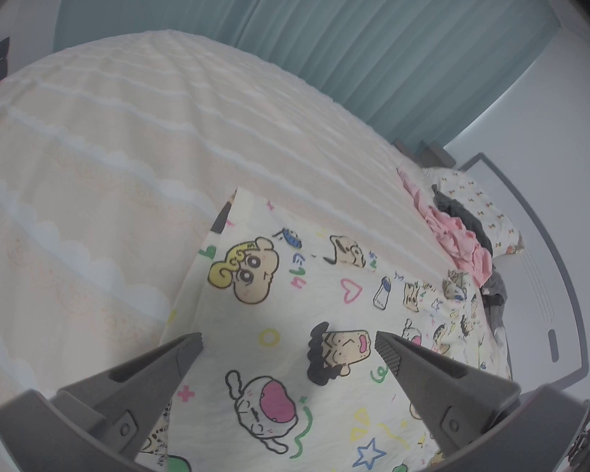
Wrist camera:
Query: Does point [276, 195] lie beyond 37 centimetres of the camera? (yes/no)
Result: no
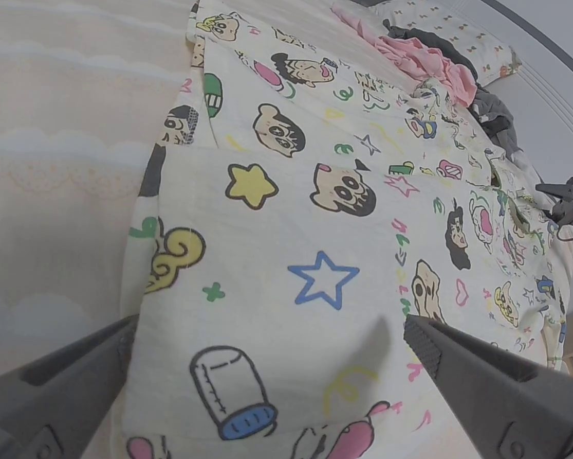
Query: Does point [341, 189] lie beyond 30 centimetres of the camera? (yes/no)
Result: no
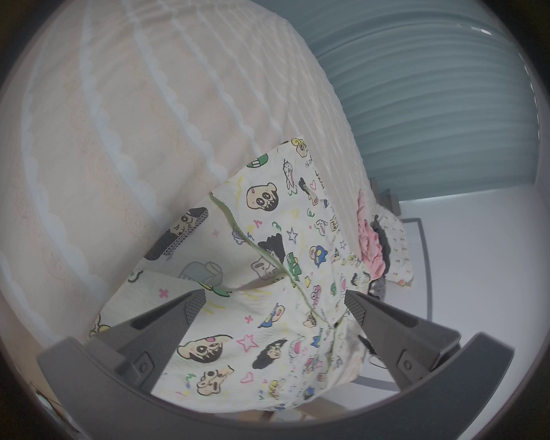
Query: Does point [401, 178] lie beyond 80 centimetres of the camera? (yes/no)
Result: yes
